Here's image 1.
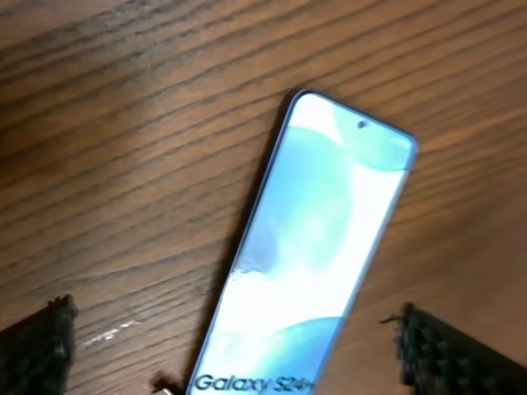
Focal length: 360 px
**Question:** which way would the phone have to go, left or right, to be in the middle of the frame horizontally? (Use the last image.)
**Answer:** left

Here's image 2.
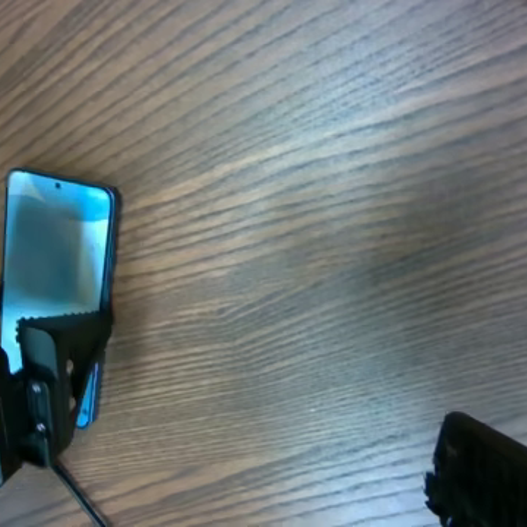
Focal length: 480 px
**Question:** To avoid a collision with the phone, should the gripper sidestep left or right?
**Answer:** right

